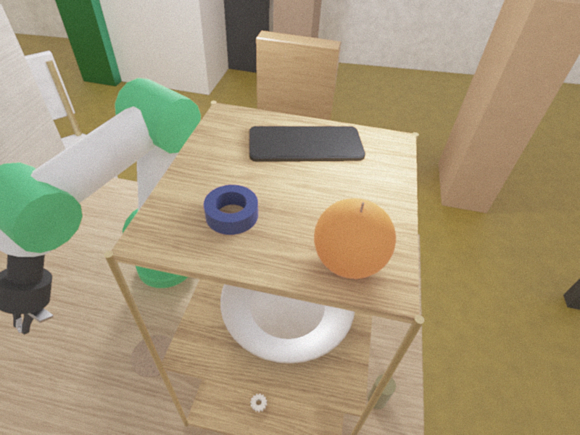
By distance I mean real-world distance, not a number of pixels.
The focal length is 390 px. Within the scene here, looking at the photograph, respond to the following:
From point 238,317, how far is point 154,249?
25.7 cm

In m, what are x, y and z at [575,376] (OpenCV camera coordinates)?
(1.189, 0.663, 1.629)

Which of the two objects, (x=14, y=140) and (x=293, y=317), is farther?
(x=14, y=140)

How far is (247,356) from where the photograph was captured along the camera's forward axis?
56.9cm

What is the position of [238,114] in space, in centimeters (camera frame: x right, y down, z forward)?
(-7.3, -14.5, 55.0)

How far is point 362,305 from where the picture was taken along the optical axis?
345mm

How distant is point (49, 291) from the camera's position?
0.698m

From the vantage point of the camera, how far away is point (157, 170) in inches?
30.32

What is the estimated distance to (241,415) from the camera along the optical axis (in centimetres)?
74.9

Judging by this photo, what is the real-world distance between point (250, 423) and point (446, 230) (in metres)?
1.747

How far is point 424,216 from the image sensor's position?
224.6 centimetres

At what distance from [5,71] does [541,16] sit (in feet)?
6.043

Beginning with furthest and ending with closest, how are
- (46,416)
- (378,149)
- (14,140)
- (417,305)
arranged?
(14,140) > (46,416) > (378,149) > (417,305)

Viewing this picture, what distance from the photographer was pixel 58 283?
3.094 feet

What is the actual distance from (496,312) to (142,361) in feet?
5.349

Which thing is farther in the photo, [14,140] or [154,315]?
[14,140]

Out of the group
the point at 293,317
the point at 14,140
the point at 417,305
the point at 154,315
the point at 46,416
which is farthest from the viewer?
the point at 14,140

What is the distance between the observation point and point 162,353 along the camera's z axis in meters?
0.832

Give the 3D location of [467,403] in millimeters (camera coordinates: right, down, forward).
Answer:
(698, 729, 1533)

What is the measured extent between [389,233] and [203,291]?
1.315 feet

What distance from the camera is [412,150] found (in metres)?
0.510

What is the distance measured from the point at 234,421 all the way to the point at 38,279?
437 millimetres
